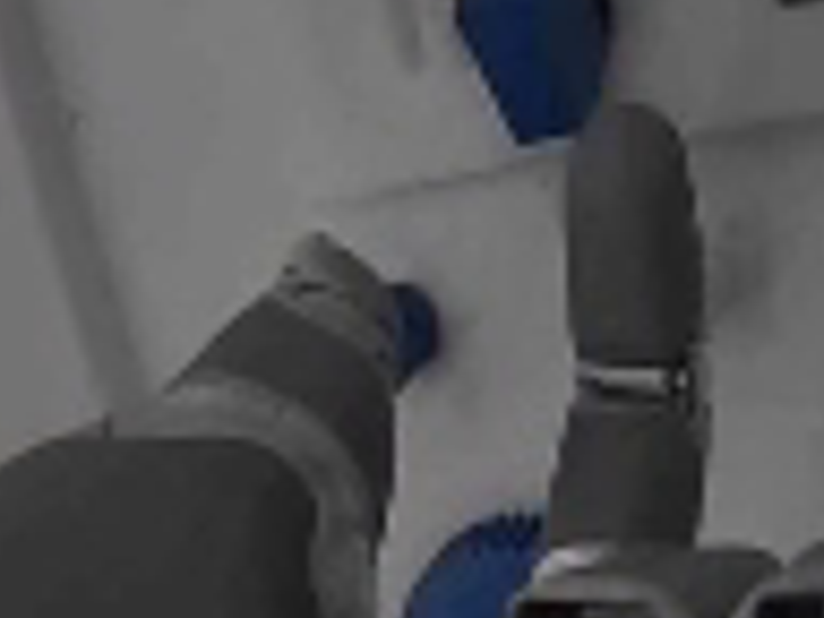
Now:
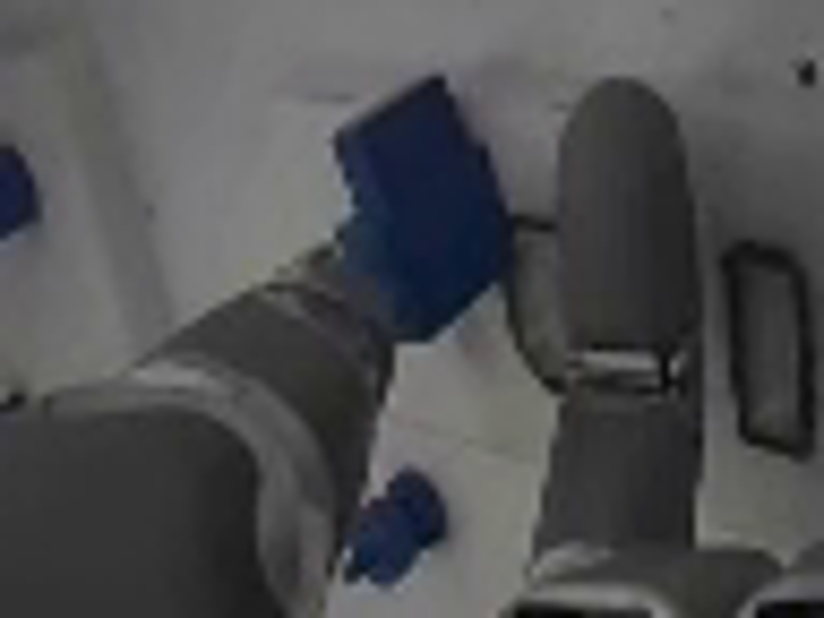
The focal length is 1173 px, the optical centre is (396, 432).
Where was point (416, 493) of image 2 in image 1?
[412, 307]
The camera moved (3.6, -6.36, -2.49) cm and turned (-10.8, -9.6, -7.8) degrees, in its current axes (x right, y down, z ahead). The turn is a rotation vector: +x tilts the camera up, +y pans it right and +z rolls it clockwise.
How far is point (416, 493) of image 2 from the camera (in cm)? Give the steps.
Match in image 1: (412, 307)
Lens distortion: too large to triangulate
Depth ≈ 21.8 cm
